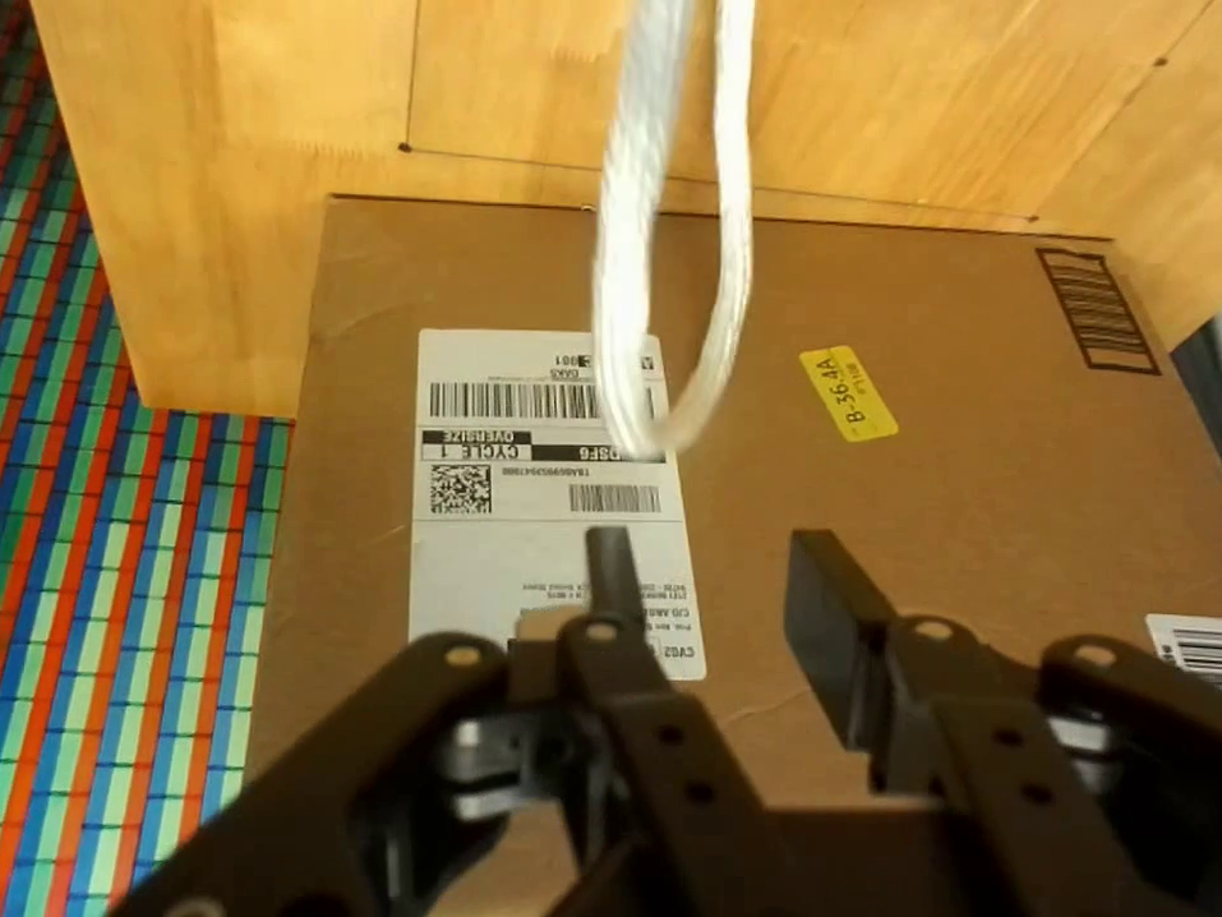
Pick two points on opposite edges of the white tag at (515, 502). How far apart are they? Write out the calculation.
Actual size ≈ 10.2 cm
Edges: (414, 499), (682, 507)
Size in pixels = √((682 - 414)² + (507 - 499)²) = 268 px
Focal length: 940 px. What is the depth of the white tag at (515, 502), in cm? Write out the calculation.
Depth = focal length · actual size / size in pixels = 940 · 10.2 / 268 = 35.8 cm
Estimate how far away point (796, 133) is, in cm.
41.8
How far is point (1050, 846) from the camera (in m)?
0.080
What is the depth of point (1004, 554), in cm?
36.5
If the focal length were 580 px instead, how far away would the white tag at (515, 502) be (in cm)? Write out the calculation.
Depth = focal length · actual size / size in pixels = 580 · 10.2 / 268 = 22.1 cm
